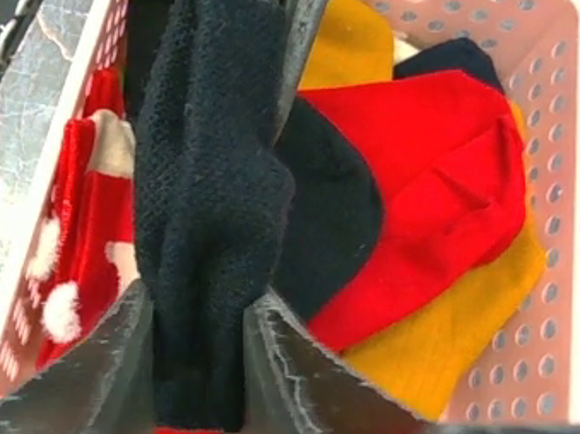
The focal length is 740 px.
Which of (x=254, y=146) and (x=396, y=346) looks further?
(x=396, y=346)

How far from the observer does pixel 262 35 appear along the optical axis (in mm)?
136

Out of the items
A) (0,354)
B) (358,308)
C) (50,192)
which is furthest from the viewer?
(358,308)

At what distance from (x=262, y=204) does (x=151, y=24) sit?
0.737 feet

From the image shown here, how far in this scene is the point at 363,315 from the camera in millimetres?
283

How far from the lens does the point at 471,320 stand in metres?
0.308

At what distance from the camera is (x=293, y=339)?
0.110 m

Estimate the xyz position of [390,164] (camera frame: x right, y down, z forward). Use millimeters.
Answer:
(42, -22, 321)

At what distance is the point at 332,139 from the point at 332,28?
85mm

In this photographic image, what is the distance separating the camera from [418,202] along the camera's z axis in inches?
12.17

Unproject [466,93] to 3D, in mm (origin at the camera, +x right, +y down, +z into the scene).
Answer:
(76, -55, 336)

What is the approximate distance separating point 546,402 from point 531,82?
155 mm

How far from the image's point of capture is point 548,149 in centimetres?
33.9

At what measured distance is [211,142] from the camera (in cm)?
12.9

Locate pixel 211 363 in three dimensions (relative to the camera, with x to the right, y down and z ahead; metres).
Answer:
(-0.014, 0.026, 0.131)

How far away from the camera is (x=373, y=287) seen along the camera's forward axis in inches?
11.29

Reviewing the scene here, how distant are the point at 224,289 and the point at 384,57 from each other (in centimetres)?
24.7

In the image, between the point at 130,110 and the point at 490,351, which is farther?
the point at 490,351

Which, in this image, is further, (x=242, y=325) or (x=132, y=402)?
(x=242, y=325)

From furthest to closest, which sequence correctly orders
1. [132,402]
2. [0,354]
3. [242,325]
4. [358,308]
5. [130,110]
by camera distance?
1. [130,110]
2. [358,308]
3. [0,354]
4. [242,325]
5. [132,402]

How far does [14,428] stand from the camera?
73 millimetres

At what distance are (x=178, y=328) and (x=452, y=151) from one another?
221 mm

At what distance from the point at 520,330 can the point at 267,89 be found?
21.8 centimetres
